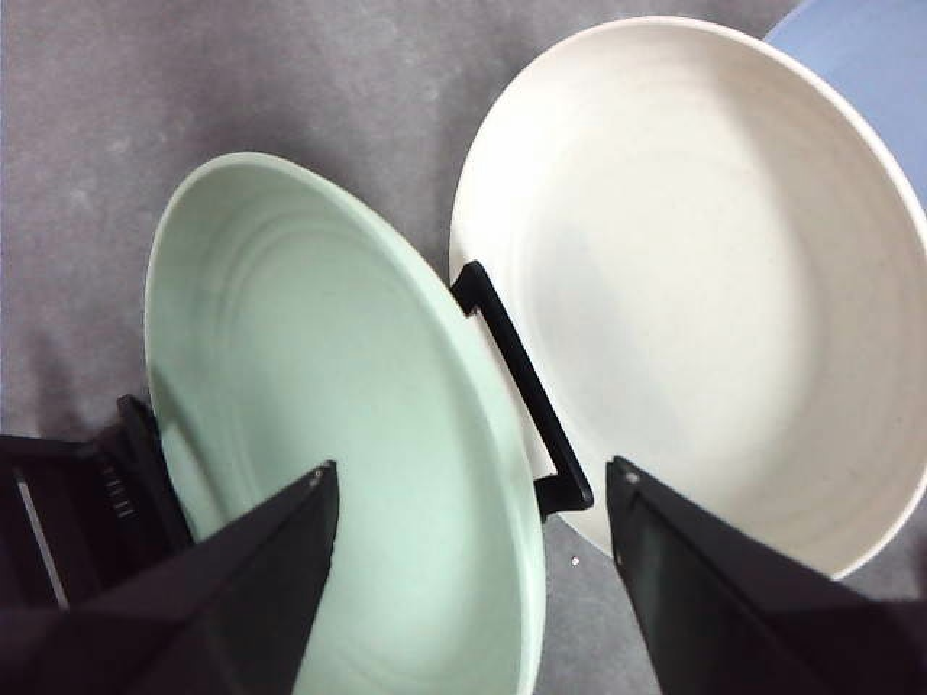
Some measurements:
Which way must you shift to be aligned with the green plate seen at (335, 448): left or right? left
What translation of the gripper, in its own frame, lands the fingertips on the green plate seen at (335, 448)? left by 4.8 cm, down by 4.0 cm and forward by 8.5 cm
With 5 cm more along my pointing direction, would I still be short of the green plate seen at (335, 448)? yes
